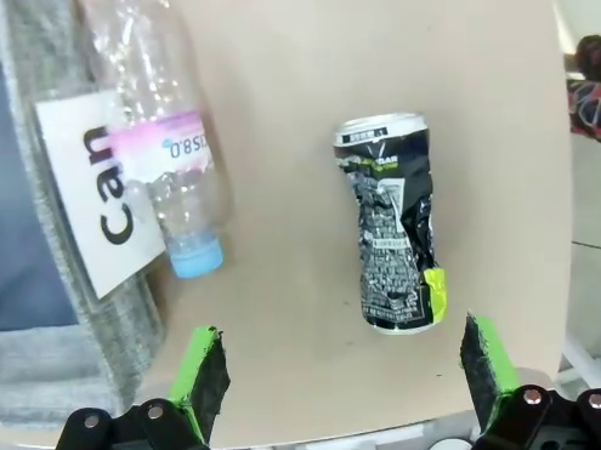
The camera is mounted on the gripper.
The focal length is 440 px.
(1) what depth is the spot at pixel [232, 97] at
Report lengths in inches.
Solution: approximately 10.5 inches
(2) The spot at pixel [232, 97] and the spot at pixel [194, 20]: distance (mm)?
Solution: approximately 56 millimeters
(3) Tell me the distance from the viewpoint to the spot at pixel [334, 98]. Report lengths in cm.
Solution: approximately 26.6 centimeters
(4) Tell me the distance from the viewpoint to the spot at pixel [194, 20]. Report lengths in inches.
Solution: approximately 9.9 inches
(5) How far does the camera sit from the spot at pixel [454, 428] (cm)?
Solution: approximately 138.9 centimeters
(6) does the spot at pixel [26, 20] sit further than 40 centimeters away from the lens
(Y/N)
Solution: N
